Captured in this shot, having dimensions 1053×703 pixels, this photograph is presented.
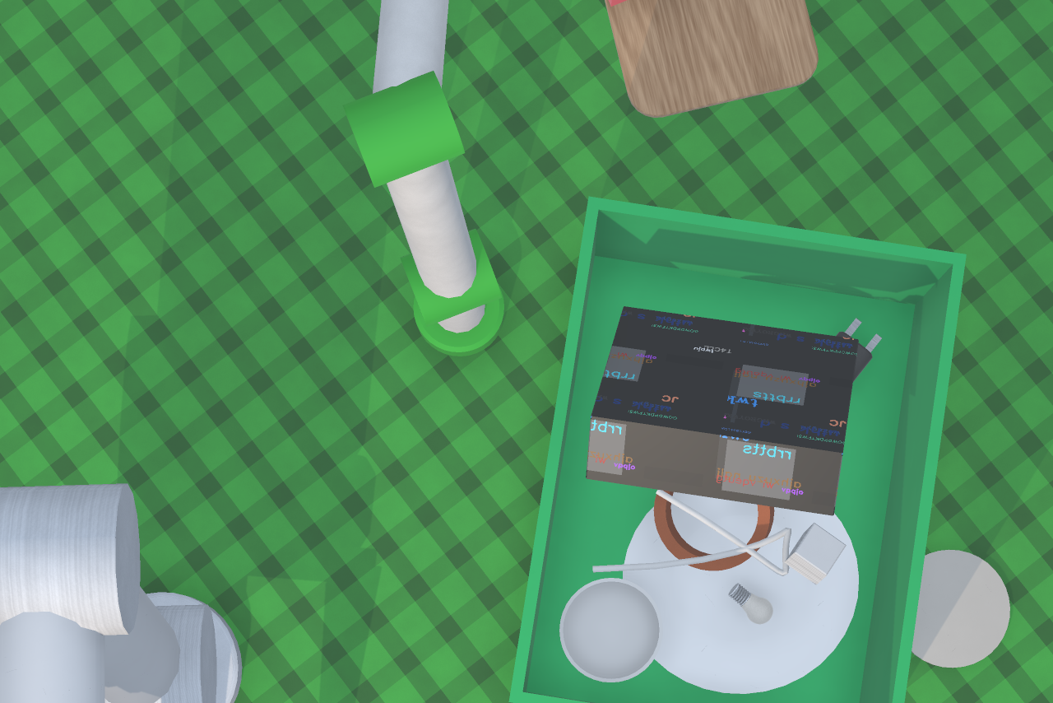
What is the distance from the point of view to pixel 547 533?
6.513 feet

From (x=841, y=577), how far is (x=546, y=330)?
0.335 metres

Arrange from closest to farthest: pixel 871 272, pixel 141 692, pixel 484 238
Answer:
1. pixel 141 692
2. pixel 871 272
3. pixel 484 238

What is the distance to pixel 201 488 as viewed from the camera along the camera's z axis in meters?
2.214

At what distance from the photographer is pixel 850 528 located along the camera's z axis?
219.9 centimetres

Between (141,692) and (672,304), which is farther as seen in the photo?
(672,304)

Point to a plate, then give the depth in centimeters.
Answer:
[718,624], 214.9 centimeters

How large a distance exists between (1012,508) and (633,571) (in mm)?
340

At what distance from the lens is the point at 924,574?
7.192 ft

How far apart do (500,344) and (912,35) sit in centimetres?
45.5

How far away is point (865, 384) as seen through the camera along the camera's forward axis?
7.268ft

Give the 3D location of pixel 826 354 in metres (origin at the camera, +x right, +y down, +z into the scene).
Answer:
(0.241, 0.002, 2.056)

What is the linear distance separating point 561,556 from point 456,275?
0.342m

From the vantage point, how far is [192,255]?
2.241 metres

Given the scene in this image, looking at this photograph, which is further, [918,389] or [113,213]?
[113,213]

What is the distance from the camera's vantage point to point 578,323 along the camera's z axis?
200.6cm

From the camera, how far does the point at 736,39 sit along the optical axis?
2.166 meters

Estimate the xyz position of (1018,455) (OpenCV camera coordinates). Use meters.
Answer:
(0.424, 0.090, 2.209)

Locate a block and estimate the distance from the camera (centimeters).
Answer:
(815, 553), 202.4 centimeters
